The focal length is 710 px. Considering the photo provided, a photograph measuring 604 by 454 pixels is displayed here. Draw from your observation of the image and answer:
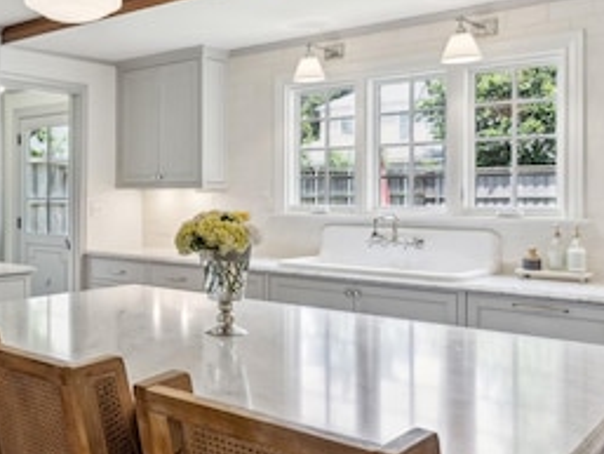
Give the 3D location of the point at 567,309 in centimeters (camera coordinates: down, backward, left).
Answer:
(36, -349, -111)

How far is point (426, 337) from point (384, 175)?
2521mm

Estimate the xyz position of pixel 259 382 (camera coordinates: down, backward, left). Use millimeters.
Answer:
(385, -1799, 117)

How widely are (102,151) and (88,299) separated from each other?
2728 mm

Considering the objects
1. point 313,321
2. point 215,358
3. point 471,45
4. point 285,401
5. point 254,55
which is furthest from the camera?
point 254,55

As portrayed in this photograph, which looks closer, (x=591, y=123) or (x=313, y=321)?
(x=313, y=321)

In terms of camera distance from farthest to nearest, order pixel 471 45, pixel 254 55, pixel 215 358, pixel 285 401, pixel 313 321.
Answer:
pixel 254 55 > pixel 471 45 > pixel 313 321 > pixel 215 358 > pixel 285 401

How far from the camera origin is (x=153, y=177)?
205 inches

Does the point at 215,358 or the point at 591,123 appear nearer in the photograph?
the point at 215,358

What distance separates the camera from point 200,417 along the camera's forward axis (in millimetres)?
1165

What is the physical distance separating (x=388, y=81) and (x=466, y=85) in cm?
50

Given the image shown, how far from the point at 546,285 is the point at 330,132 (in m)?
1.80

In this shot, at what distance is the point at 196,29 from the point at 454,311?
229 cm

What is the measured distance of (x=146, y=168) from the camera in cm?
525

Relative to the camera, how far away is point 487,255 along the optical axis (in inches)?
168

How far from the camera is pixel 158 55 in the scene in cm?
519

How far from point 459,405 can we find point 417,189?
307 cm

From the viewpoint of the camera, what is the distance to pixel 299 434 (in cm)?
108

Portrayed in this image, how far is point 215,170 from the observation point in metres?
5.15

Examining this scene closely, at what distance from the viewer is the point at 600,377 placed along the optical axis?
1942 mm

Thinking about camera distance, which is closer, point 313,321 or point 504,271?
point 313,321

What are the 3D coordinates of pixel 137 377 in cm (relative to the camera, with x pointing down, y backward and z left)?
(38, -175, 42)

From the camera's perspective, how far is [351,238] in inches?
186
